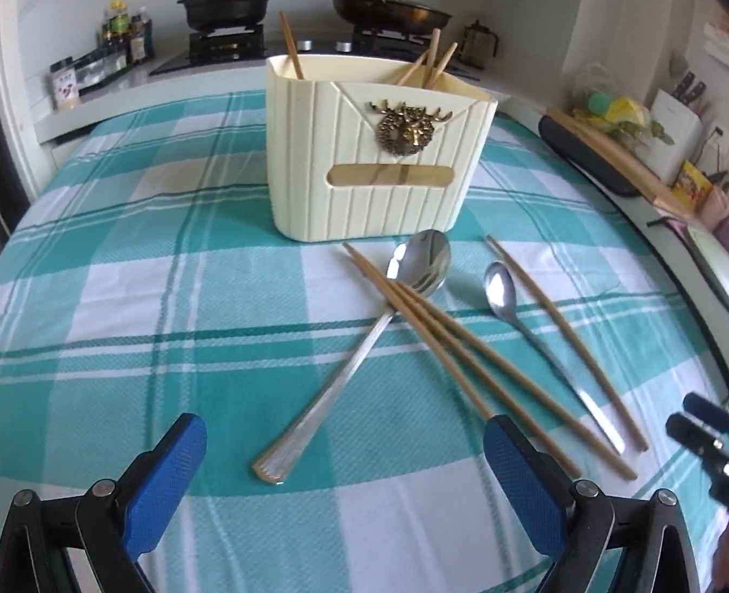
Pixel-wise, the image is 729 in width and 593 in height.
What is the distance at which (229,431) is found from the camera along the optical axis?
151 millimetres

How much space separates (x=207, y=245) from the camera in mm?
235

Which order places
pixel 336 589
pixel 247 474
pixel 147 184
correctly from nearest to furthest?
pixel 336 589 → pixel 247 474 → pixel 147 184

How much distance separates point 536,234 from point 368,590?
343 mm

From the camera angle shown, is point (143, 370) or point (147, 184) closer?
point (143, 370)

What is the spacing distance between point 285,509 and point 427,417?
3.54 inches

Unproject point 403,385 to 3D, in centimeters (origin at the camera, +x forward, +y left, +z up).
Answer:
(18.5, -2.3, -5.0)

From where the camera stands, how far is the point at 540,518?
0.204ft

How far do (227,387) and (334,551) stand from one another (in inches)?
4.08

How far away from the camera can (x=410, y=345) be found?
0.668ft

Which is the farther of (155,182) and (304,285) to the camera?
(155,182)

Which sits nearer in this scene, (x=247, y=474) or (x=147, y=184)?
(x=247, y=474)

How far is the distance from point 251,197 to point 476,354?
0.762 feet

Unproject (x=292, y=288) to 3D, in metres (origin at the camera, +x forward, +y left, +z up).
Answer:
(0.220, 0.048, 0.006)

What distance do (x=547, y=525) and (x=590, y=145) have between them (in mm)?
639

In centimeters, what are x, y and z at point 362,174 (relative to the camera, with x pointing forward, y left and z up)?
(21.8, 0.0, 8.4)

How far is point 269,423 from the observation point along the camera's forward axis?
0.158 meters

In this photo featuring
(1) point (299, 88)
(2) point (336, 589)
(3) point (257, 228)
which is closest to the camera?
(2) point (336, 589)

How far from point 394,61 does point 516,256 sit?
0.217m

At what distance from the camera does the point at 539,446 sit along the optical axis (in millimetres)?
168

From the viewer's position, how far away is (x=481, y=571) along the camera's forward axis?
0.385 feet

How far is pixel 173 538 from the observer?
10.7cm

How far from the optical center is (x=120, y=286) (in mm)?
198
